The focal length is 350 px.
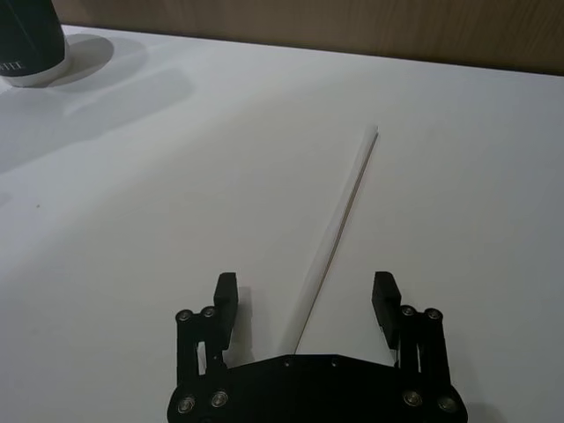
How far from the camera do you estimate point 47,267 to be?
0.195 meters

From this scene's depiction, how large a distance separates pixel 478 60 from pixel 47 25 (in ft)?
1.205

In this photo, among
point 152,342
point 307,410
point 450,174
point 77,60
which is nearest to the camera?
point 307,410

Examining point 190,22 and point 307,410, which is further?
point 190,22

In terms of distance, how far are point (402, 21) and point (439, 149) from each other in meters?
0.127

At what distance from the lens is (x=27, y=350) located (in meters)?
0.168

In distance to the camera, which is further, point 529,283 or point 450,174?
point 450,174

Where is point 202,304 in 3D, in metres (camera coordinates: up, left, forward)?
(-0.049, 0.043, 0.182)

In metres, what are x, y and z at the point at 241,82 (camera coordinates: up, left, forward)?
(0.112, 0.036, 0.300)

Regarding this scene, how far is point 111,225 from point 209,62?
7.33 inches

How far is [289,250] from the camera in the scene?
7.90 inches

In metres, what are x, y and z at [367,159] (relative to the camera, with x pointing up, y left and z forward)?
(0.037, -0.059, 0.246)

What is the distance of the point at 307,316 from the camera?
6.95 inches

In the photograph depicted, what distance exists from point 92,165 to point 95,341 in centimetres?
12.8

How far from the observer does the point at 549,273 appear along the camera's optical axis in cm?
19.0

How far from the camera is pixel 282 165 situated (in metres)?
0.242

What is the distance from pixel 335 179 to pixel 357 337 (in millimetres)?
106

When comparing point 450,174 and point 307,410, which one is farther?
point 450,174

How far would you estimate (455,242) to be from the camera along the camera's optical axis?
203 millimetres

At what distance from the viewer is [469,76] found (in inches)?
12.04

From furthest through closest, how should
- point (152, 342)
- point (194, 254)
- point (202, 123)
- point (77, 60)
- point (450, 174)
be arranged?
1. point (77, 60)
2. point (202, 123)
3. point (450, 174)
4. point (194, 254)
5. point (152, 342)

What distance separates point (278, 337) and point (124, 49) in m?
0.314

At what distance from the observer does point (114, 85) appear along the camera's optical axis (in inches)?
11.78
